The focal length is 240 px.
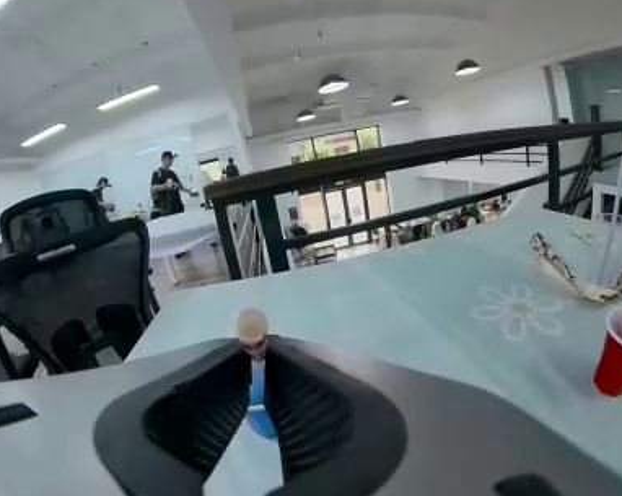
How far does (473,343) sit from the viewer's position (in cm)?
35.5

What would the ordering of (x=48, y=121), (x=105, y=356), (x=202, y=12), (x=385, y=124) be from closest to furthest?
(x=105, y=356) → (x=202, y=12) → (x=48, y=121) → (x=385, y=124)

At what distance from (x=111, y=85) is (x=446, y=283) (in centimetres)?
616.0

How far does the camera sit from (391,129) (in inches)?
260.08

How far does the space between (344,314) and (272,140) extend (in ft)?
22.103

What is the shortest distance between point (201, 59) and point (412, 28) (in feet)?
15.118

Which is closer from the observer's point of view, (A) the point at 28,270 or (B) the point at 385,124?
(A) the point at 28,270

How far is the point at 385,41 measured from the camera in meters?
4.563

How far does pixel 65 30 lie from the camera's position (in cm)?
154.1

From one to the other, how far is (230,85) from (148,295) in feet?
10.374

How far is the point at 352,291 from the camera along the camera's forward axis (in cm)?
55.7

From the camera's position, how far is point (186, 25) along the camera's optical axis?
8.921ft

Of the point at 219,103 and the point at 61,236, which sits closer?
the point at 61,236

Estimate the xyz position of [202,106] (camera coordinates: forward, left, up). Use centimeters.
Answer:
(419.8, 214.5, 292.2)

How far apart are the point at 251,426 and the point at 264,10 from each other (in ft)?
16.349

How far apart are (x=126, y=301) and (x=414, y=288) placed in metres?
0.859

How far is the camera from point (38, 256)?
37.0cm

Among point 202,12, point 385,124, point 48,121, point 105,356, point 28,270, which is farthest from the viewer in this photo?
point 385,124

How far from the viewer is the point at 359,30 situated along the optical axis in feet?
13.247

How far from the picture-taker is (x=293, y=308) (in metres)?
0.525

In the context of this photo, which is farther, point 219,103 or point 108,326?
point 219,103

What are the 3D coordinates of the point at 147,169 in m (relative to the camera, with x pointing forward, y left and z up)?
(4.196, 3.366, 1.595)

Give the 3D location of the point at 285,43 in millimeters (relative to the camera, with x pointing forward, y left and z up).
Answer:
(3994, 328, 4139)
